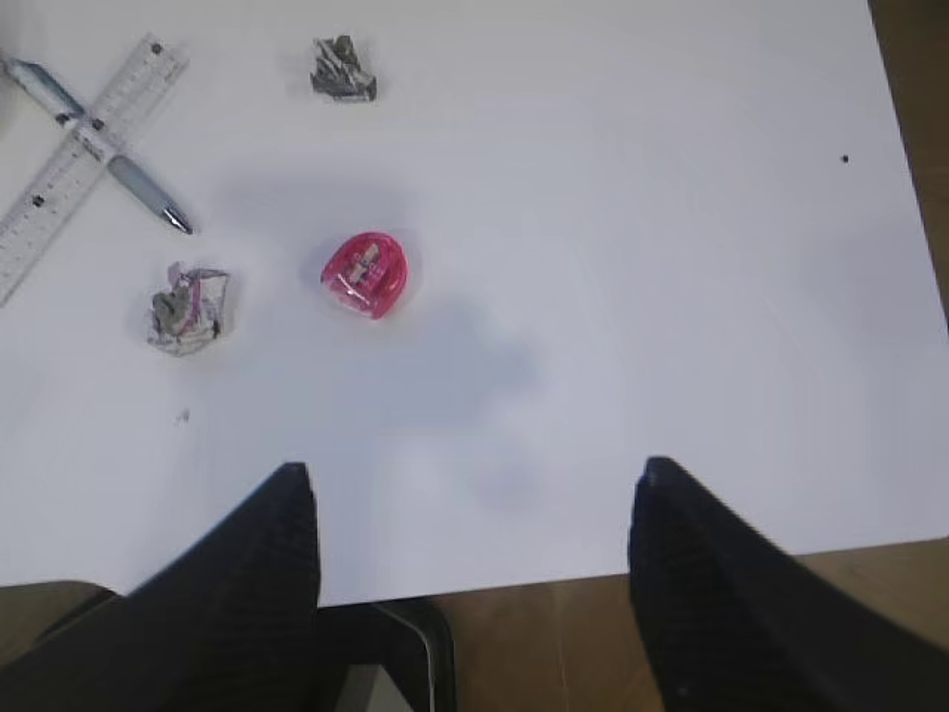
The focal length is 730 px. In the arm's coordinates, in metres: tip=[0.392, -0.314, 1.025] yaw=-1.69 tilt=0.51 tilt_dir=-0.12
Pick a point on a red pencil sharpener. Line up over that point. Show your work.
Red pencil sharpener: at (366, 273)
Where the gripper would land: (462, 417)
Error right in the image ≈ -0.047 m
Error up in the image ≈ 0.071 m
Image right, in the arm's axes = (cos(yaw), sin(yaw)) = (cos(-1.69), sin(-1.69)) = (-0.119, -0.993)
Image up, in the arm's axes = (-sin(yaw), cos(yaw)) = (0.993, -0.119)
Move = error right × image right + error up × image up = -0.047 × (-0.119, -0.993) + 0.071 × (0.993, -0.119) = (0.076, 0.038) m
Goal = tip + move = (0.392, -0.314) + (0.076, 0.038) = (0.468, -0.276) m
Distance to move = √(0.076² + 0.038²) = 0.085 m
Already lined up (within 0.02 m)? 0.085 ≥ 0.02, so no
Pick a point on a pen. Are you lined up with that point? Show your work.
Pen: at (34, 80)
Where the gripper would land: (462, 417)
Error right in the image ≈ -0.224 m
Error up in the image ≈ 0.179 m
Image right, in the arm's axes = (cos(yaw), sin(yaw)) = (cos(-1.69), sin(-1.69)) = (-0.119, -0.993)
Image up, in the arm's axes = (-sin(yaw), cos(yaw)) = (0.993, -0.119)
Move = error right × image right + error up × image up = -0.224 × (-0.119, -0.993) + 0.179 × (0.993, -0.119) = (0.204, 0.201) m
Goal = tip + move = (0.392, -0.314) + (0.204, 0.201) = (0.596, -0.113) m
Distance to move = √(0.204² + 0.201²) = 0.286 m
Lined up (within 0.02 m)? 0.286 ≥ 0.02, so no
